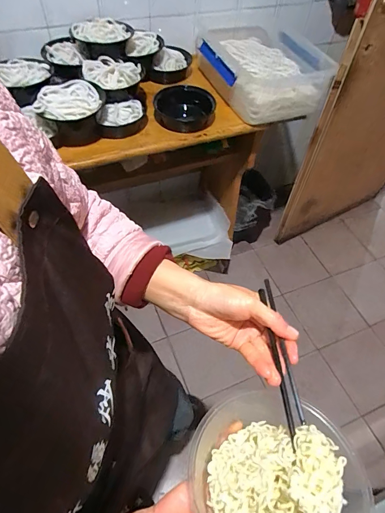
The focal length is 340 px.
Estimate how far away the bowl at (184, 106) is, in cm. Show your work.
Edge pixels: (154, 108), (216, 108)
True span ≈ 17.1 cm
Apparent span = 216 - 154 = 62 px
Depth = focal length × true span / apparent span = 340 × 17.1 / 62 = 93.8 cm
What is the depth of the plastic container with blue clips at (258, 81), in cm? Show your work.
Edge pixels: (198, 66), (337, 66)
True span ≈ 40.3 cm
Apparent span = 337 - 198 = 139 px
Depth = focal length × true span / apparent span = 340 × 40.3 / 139 = 98.6 cm
